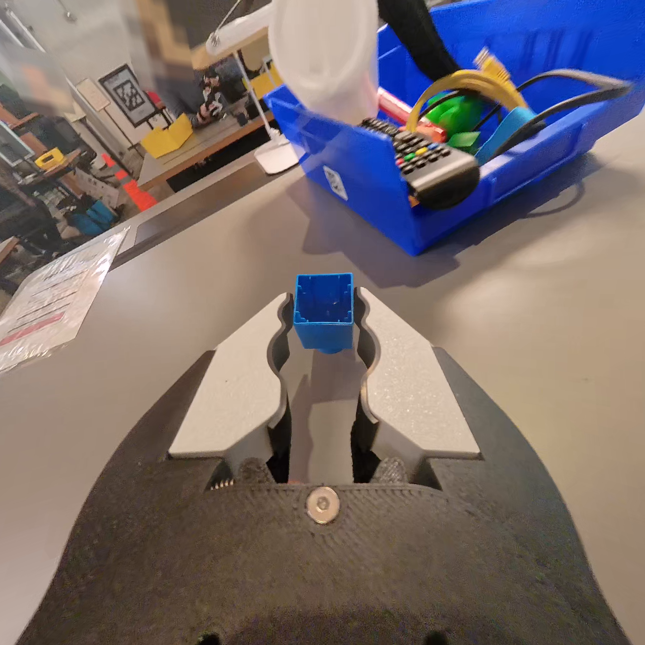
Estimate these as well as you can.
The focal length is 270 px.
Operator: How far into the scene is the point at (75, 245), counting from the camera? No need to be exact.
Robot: 336 cm
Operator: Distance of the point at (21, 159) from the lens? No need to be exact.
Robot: 267 cm
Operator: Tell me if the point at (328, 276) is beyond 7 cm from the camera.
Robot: yep
